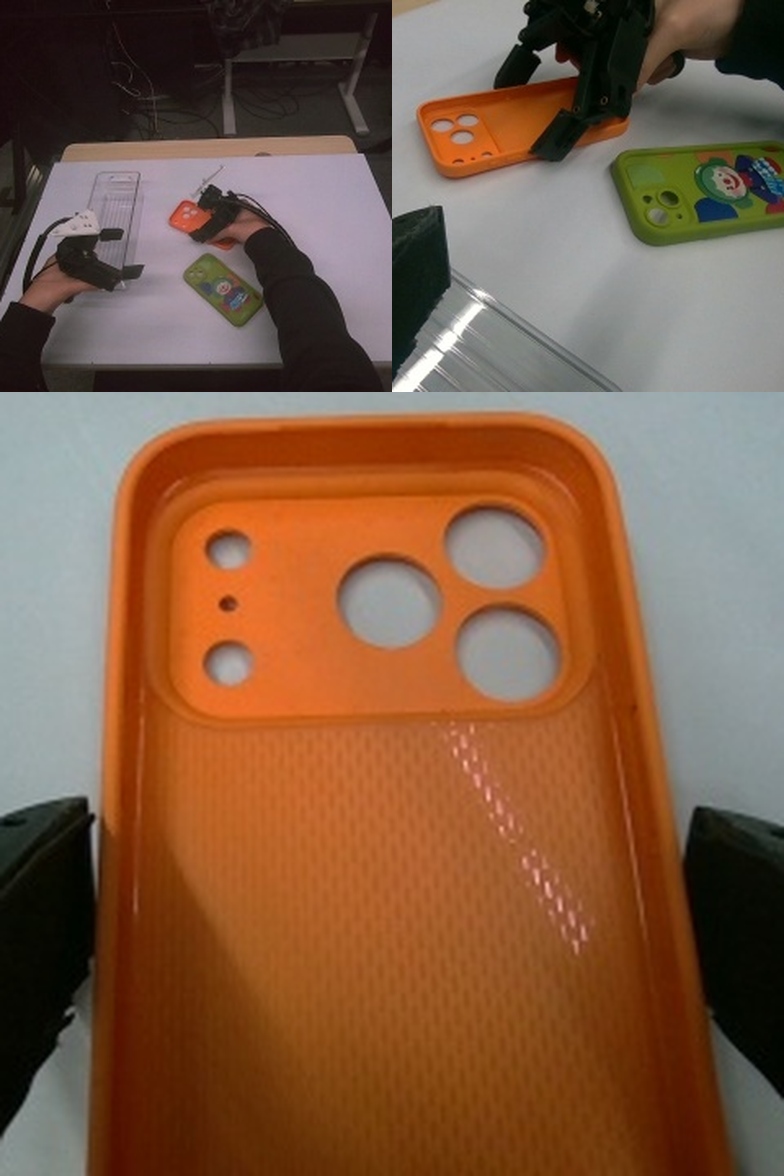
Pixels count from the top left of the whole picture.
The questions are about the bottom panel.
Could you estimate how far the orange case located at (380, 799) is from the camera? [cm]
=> 9.3 cm.
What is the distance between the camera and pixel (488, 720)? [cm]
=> 9.8 cm.
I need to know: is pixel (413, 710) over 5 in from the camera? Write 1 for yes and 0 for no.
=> 0
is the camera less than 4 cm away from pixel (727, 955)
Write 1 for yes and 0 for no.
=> 0
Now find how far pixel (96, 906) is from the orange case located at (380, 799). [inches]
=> 1.5 in.
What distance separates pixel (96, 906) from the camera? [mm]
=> 82 mm.
